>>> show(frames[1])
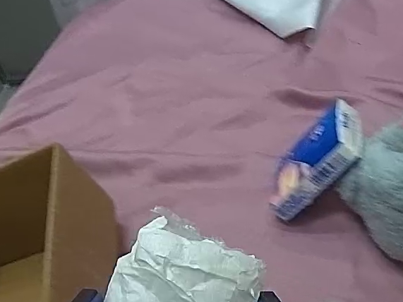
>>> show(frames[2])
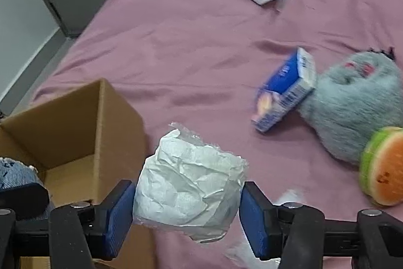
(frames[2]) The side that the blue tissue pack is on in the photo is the right.
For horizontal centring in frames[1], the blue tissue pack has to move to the left.
